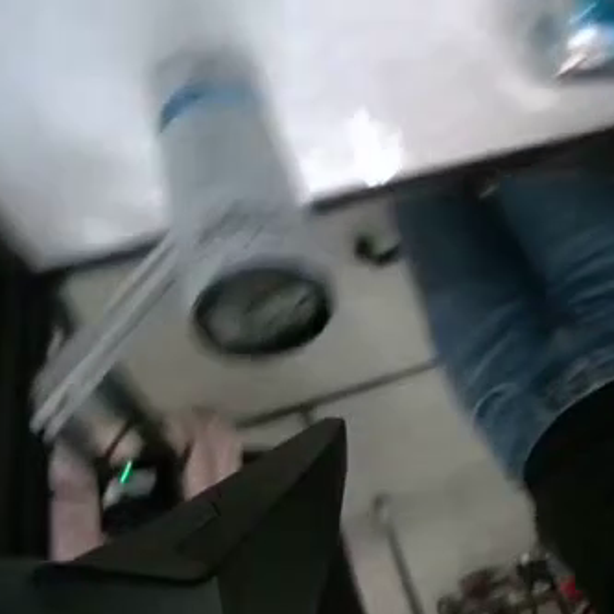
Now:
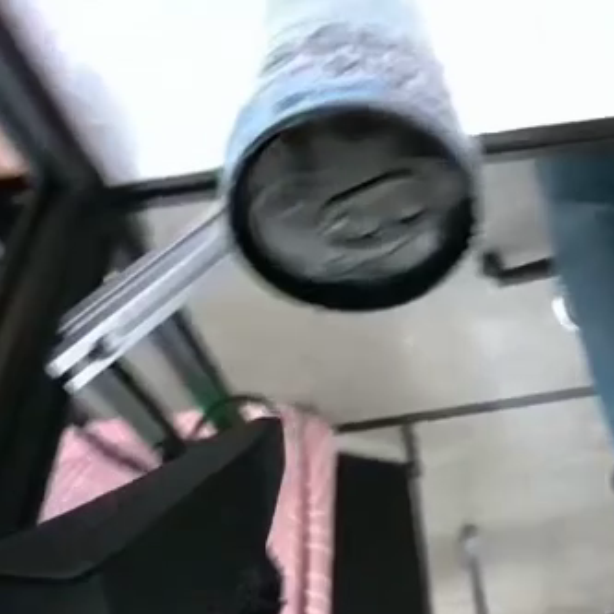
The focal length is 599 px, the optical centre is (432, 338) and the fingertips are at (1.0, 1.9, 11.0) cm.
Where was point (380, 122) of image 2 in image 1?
[270, 271]
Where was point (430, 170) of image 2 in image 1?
[303, 281]
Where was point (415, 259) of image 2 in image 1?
[305, 319]
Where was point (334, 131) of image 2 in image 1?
[247, 275]
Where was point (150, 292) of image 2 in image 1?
[95, 353]
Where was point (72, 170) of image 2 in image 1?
[7, 265]
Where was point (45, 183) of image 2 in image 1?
out of view
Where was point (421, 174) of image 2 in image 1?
[296, 285]
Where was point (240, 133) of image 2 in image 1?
[196, 285]
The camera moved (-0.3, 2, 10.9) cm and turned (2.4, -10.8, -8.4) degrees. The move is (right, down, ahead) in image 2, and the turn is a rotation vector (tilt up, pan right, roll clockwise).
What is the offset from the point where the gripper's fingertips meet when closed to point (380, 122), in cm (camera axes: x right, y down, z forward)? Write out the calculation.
Same point in image 1: (270, 271)
Lens distortion: small
With the camera's turn undone = (270, 271) rotated by (-2.4, 10.8, 8.4) degrees = (396, 284)
Shift in y = 284 - 122 = 162 px
Pixels from centre = 284 - 338 = -54 px
Depth = (focal length * move down - pixels from centre * move ahead) / shift = (599 * 2 - (-54) * 10.9) / 162 = (1198 - (-588.6)) / 162 = 1786.6 / 162 = 11.0 cm
Right of the camera = (x - centre x) * depth / focal length = (380 - 432) * 11.0 / 599 = -1.0 cm
Down from the camera = (y - centre y) * depth / focal length = (122 - 338) * 11.0 / 599 = -4.0 cm
Offset = (right, down, depth) - fingertips = (-1.0, -4.0, 11.0) - (1.0, 1.9, 11.0) = (-2.0, -5.9, 0.0) cm
Between the fingers? no
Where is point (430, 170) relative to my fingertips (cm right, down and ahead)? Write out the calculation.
Same point in image 1: (303, 281)
Lens distortion: small
With the camera's turn undone = (303, 281) rotated by (-2.4, 10.8, 8.4) degrees = (425, 298)
Shift in y = 298 - 170 = 128 px
Pixels from centre = 298 - 338 = -40 px
Depth = (focal length * move down - pixels from centre * move ahead) / shift = (599 * 2 - (-40) * 10.9) / 128 = (1198 - (-436)) / 128 = 1634 / 128 = 12.8 cm
Right of the camera = (x - centre x) * depth / focal length = (430 - 432) * 12.8 / 599 = 0.0 cm
Down from the camera = (y - centre y) * depth / focal length = (170 - 338) * 12.8 / 599 = -3.6 cm
Offset = (right, down, depth) - fingertips = (0.0, -3.6, 12.8) - (1.0, 1.9, 11.0) = (-1.0, -5.5, 1.8) cm
Between the fingers? no
